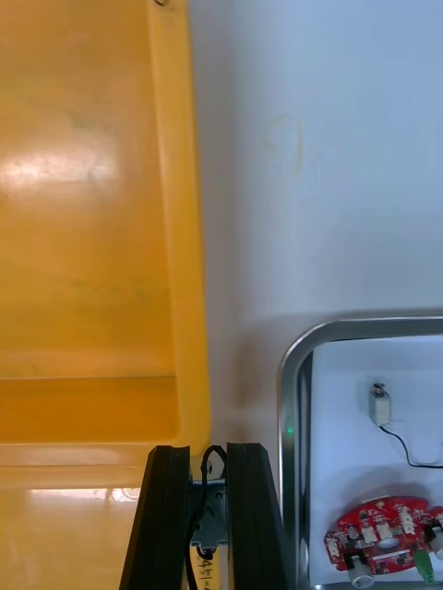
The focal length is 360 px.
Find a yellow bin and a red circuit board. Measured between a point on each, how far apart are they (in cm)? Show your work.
Yellow bin: at (101, 310), depth ~ 24.4 cm
Red circuit board: at (388, 536), depth ~ 25.6 cm
Offset across the image ~ 25.8 cm
Depth offset = 25.6 - 24.4 = 1.2 cm
Total distance = sqrt(offset across the image**2 + depth offset**2) = sqrt(25.8**2 + 1.2**2) = 25.8 cm
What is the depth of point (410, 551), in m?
0.269
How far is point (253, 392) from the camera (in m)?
0.255
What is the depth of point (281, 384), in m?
0.218
